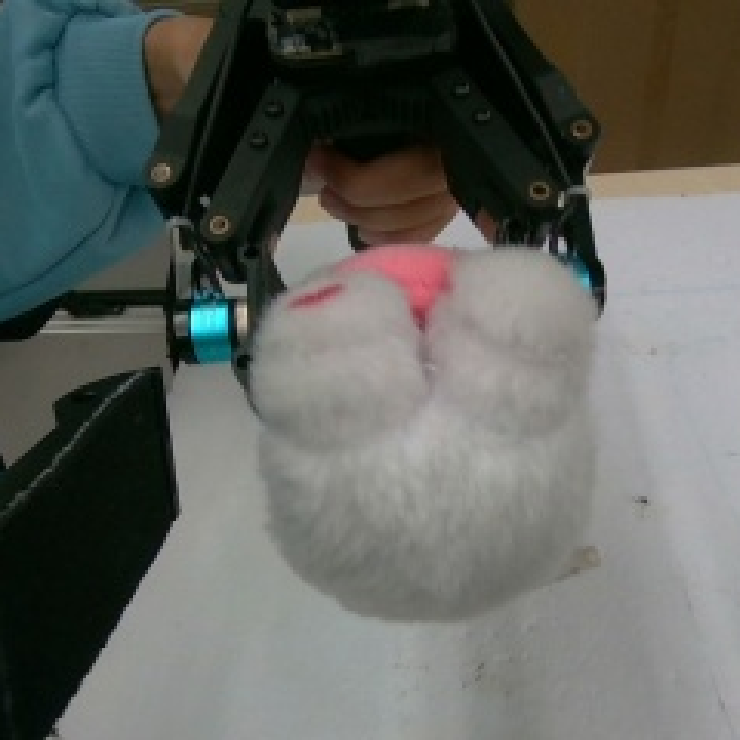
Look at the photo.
Jaw opening for the plush toy?
A: 4.1 cm
B: 2.9 cm
-> A: 4.1 cm
